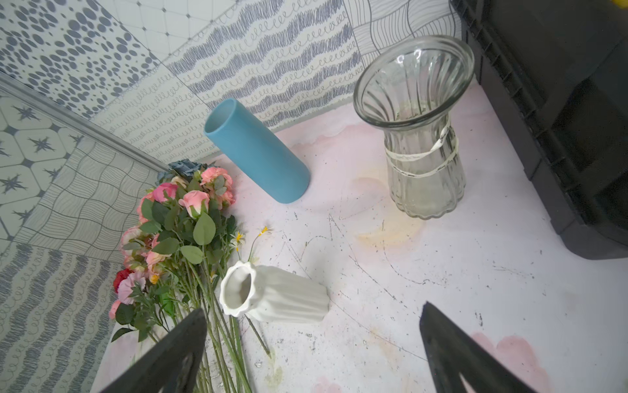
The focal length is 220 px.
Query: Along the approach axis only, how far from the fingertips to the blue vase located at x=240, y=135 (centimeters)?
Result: Looks like 28 cm.
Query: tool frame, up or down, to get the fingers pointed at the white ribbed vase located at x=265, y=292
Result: Move the gripper down.
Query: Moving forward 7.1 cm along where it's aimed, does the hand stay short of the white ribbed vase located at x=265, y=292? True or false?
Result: true
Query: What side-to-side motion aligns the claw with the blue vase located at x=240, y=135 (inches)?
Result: About 4 in to the left, I think.
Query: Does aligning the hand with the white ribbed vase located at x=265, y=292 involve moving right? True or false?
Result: false
